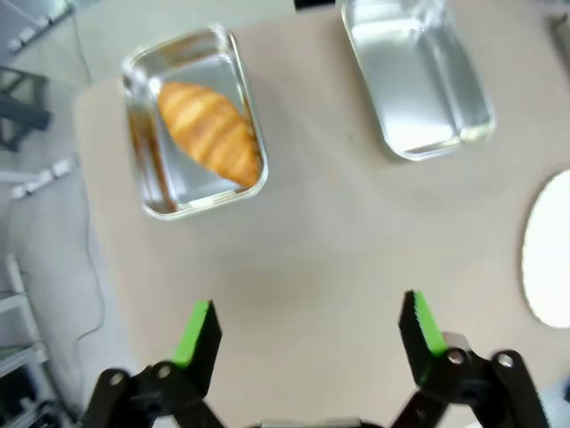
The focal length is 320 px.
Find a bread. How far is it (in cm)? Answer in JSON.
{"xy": [209, 133], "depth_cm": 29.9}
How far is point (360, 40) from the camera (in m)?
0.326
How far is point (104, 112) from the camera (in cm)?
34.8
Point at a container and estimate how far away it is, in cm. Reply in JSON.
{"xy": [185, 168], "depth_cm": 34.5}
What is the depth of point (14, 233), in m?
1.284
